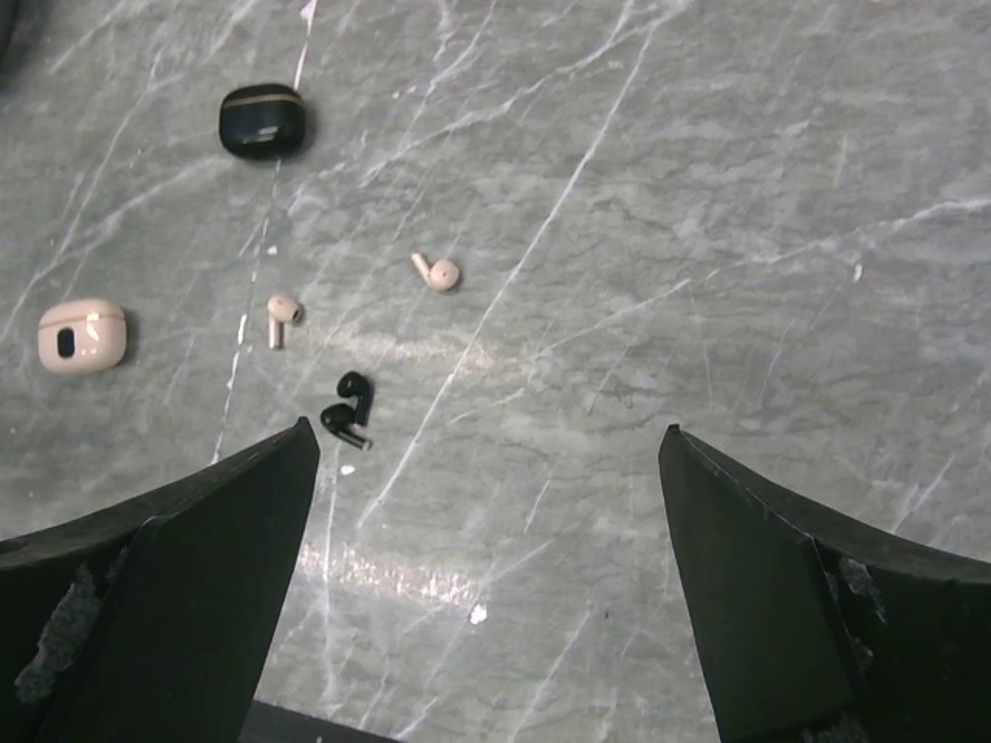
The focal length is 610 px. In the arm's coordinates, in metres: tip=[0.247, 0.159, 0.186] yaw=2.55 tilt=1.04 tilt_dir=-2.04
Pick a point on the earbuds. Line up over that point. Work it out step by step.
Earbuds: at (281, 316)
Going straight down, the gripper lands at: (570, 453)
Error right in the picture ≈ -0.166 m
Error up in the picture ≈ 0.077 m
Picture right, in the arm's axes = (cos(yaw), sin(yaw)) = (cos(2.55), sin(2.55)) = (-0.830, 0.558)
Picture up, in the arm's axes = (-sin(yaw), cos(yaw)) = (-0.558, -0.830)
Move = error right × picture right + error up × picture up = -0.166 × (-0.830, 0.558) + 0.077 × (-0.558, -0.830) = (0.095, -0.157) m
Goal = tip + move = (0.247, 0.159) + (0.095, -0.157) = (0.342, 0.002) m
Length of the move = √(0.095² + (-0.157)²) = 0.184 m
Lined up before the move (within 0.02 m)? 0.184 ≥ 0.02, so no
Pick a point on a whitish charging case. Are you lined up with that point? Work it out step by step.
Whitish charging case: at (81, 335)
Going straight down, the gripper lands at: (570, 453)
Error right in the picture ≈ -0.288 m
Error up in the picture ≈ 0.069 m
Picture right, in the arm's axes = (cos(yaw), sin(yaw)) = (cos(2.55), sin(2.55)) = (-0.830, 0.558)
Picture up, in the arm's axes = (-sin(yaw), cos(yaw)) = (-0.558, -0.830)
Move = error right × picture right + error up × picture up = -0.288 × (-0.830, 0.558) + 0.069 × (-0.558, -0.830) = (0.201, -0.218) m
Goal = tip + move = (0.247, 0.159) + (0.201, -0.218) = (0.448, -0.059) m
Length of the move = √(0.201² + (-0.218)²) = 0.297 m
Lined up (within 0.02 m)? 0.297 ≥ 0.02, so no
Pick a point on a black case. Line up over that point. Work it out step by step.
Black case: at (259, 121)
Going straight down, the gripper lands at: (570, 453)
Error right in the picture ≈ -0.180 m
Error up in the picture ≈ 0.194 m
Picture right, in the arm's axes = (cos(yaw), sin(yaw)) = (cos(2.55), sin(2.55)) = (-0.830, 0.558)
Picture up, in the arm's axes = (-sin(yaw), cos(yaw)) = (-0.558, -0.830)
Move = error right × picture right + error up × picture up = -0.180 × (-0.830, 0.558) + 0.194 × (-0.558, -0.830) = (0.041, -0.261) m
Goal = tip + move = (0.247, 0.159) + (0.041, -0.261) = (0.288, -0.102) m
Length of the move = √(0.041² + (-0.261)²) = 0.264 m
Lined up before the move (within 0.02 m)? 0.264 ≥ 0.02, so no
